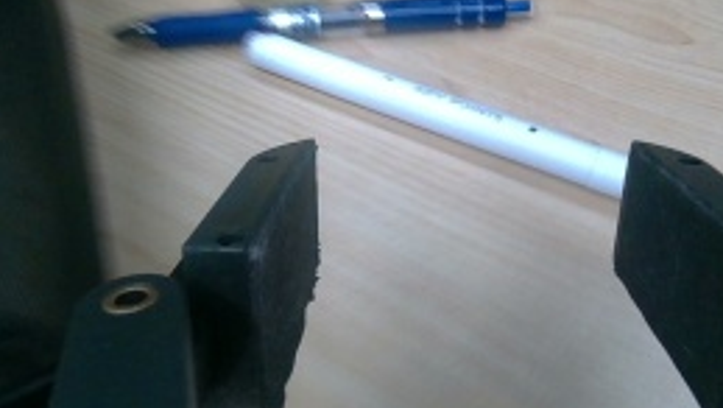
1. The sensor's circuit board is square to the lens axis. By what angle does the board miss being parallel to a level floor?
29°
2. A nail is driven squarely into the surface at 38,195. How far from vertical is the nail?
63°
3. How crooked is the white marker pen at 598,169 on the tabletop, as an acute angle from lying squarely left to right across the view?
27°
